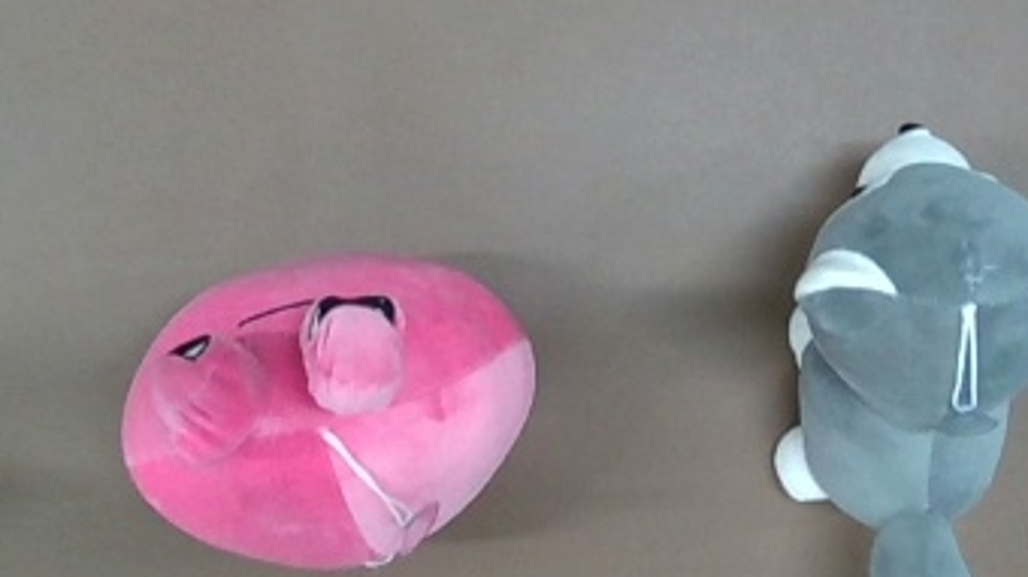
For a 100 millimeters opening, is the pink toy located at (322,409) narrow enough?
no
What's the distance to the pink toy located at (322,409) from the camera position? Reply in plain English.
The distance from the camera to the pink toy located at (322,409) is 47.8 centimeters.
